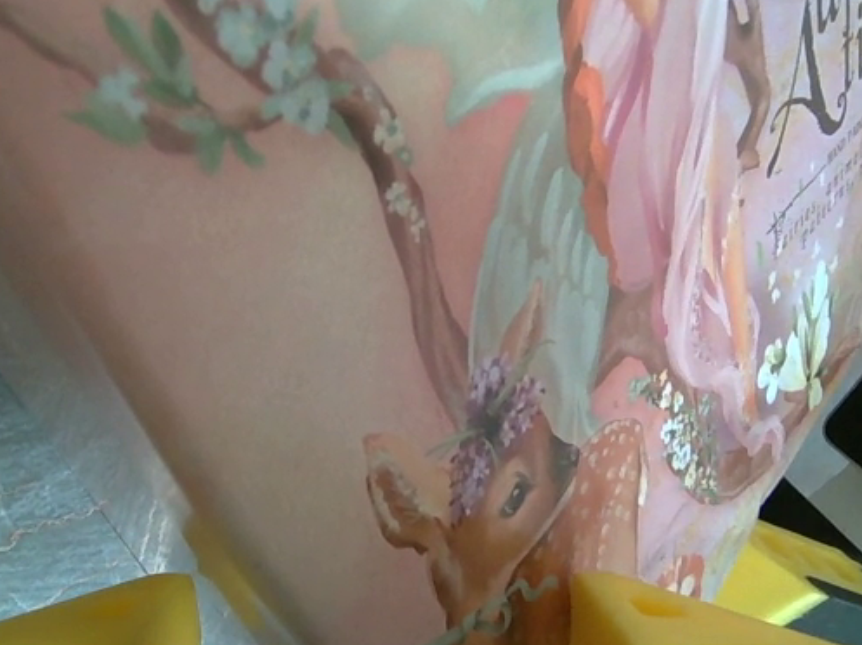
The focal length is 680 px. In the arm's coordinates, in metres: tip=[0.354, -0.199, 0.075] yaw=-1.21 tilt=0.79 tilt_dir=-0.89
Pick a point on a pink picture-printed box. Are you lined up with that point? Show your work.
Pink picture-printed box: at (483, 255)
Going straight down, the gripper lands at: (376, 605)
Error right in the image ≈ -0.001 m
Error up in the image ≈ 0.048 m
Image right, in the arm's axes = (cos(yaw), sin(yaw)) = (cos(-1.21), sin(-1.21)) = (0.353, -0.936)
Image up, in the arm's axes = (-sin(yaw), cos(yaw)) = (0.936, 0.353)
Move = error right × image right + error up × image up = -0.001 × (0.353, -0.936) + 0.048 × (0.936, 0.353) = (0.045, 0.018) m
Target = tip + move = (0.354, -0.199) + (0.045, 0.018) = (0.399, -0.181) m
Distance to move = √(0.045² + 0.018²) = 0.048 m
Lined up (within 0.02 m)? 0.048 ≥ 0.02, so no
